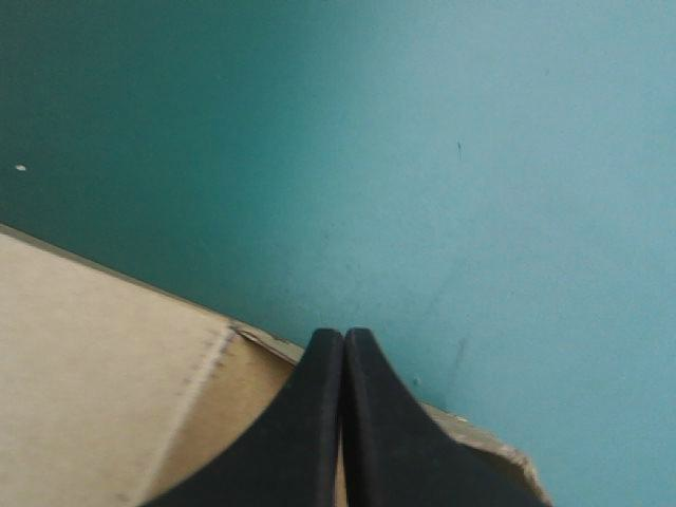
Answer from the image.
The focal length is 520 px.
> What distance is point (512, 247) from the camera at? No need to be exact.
36 centimeters
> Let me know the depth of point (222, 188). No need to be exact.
39 centimeters
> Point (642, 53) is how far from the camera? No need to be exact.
38 centimeters
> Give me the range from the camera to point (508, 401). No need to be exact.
34 centimeters
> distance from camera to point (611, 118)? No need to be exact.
38 centimeters
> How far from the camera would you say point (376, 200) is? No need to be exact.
38 centimeters
